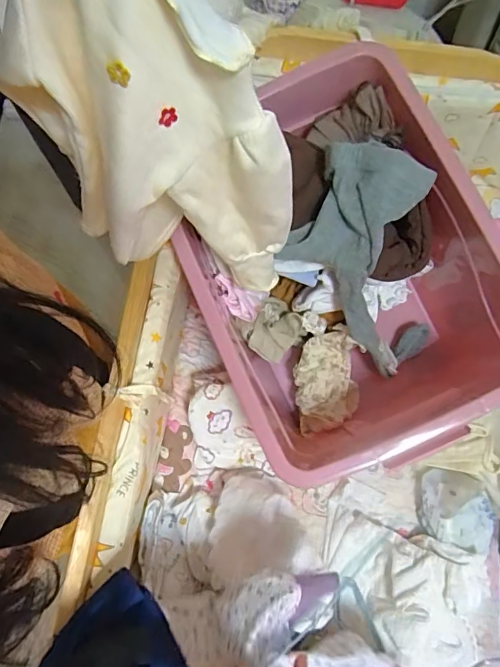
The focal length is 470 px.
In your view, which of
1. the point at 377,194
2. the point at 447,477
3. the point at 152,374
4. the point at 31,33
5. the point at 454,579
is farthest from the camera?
the point at 447,477

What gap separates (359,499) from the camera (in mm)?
727

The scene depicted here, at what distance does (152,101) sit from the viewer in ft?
1.061

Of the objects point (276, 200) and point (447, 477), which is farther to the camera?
point (447, 477)

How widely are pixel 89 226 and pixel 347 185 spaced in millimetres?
295

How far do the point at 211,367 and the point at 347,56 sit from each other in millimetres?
462

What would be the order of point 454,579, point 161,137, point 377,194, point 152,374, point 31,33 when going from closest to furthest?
point 31,33
point 161,137
point 377,194
point 152,374
point 454,579

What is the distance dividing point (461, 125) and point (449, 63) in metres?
0.088

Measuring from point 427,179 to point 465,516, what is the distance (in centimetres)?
47.5

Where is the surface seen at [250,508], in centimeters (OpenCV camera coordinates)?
(0.0, 23.1, 62.9)

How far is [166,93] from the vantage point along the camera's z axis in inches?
12.67

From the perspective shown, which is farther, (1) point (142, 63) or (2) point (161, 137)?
(2) point (161, 137)

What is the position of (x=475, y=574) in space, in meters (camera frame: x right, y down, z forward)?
(0.319, 0.340, 0.670)

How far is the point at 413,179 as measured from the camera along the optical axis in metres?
0.526

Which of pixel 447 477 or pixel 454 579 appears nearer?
pixel 454 579

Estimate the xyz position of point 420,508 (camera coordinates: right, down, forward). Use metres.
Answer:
(0.258, 0.265, 0.717)

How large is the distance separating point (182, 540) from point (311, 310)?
36.4 cm

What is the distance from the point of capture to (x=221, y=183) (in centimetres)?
42.5

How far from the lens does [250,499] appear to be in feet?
2.081

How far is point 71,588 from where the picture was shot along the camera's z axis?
0.489 meters

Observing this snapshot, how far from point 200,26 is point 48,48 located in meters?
0.105

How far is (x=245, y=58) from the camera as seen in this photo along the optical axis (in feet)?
0.991

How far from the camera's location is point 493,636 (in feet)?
2.298
